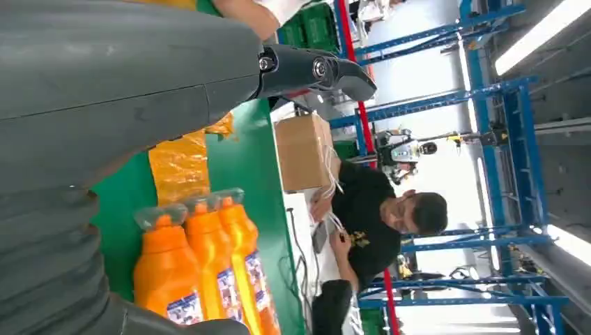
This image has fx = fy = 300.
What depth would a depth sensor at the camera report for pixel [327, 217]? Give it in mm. 1120 millimeters
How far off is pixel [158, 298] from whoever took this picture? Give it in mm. 321 millimeters
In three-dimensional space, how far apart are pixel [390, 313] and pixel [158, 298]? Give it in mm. 1935 millimeters
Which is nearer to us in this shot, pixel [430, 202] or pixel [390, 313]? pixel [430, 202]
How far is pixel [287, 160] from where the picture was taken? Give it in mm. 792 millimeters
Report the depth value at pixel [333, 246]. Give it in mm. 1114 millimeters
